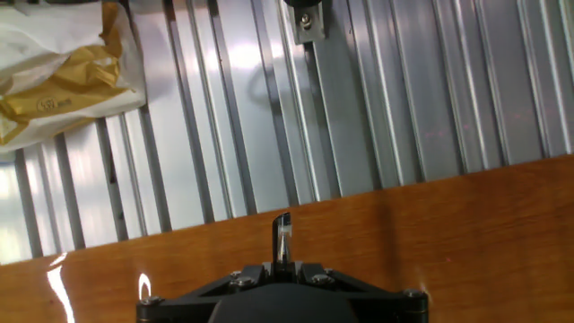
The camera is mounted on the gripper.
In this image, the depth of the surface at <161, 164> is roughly 37.2 centimetres.
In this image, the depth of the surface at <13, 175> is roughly 37.0 centimetres.
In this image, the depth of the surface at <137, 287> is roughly 36.9 centimetres.
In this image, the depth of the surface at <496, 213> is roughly 37.3 centimetres.
